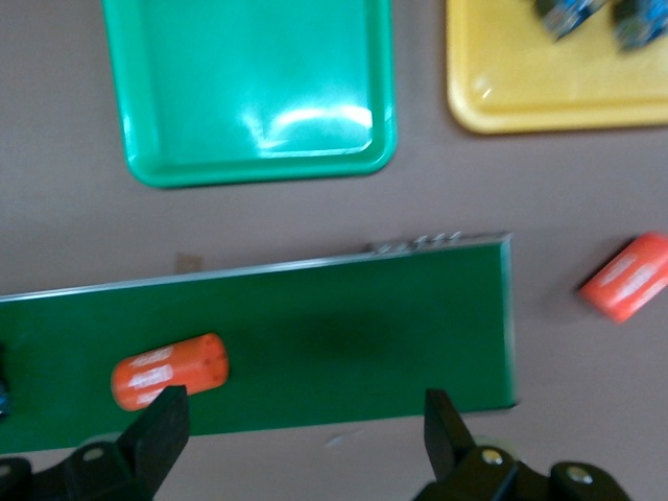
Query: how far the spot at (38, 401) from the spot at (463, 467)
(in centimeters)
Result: 42.1 centimeters.
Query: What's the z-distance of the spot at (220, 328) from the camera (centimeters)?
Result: 35.5 centimeters.
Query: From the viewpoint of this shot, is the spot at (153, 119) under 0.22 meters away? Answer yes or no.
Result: No.
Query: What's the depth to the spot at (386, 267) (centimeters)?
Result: 34.0 centimeters.
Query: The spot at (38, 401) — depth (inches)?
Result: 14.7 inches.
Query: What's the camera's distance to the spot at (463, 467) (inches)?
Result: 4.0 inches.
